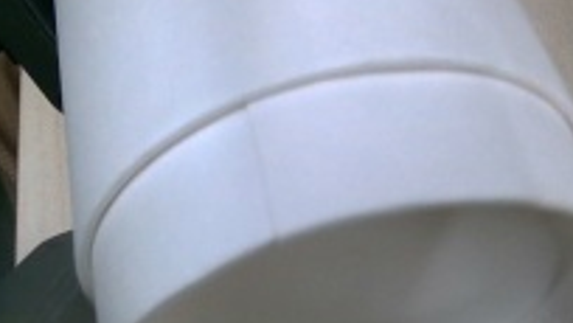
the point at column 374, row 21 z distance from camera (meters):
0.056
the point at column 26, row 130 distance from viewpoint (meters):
0.207
closest to lens, the point at column 116, row 21 or the point at column 369, row 178:
point at column 369, row 178
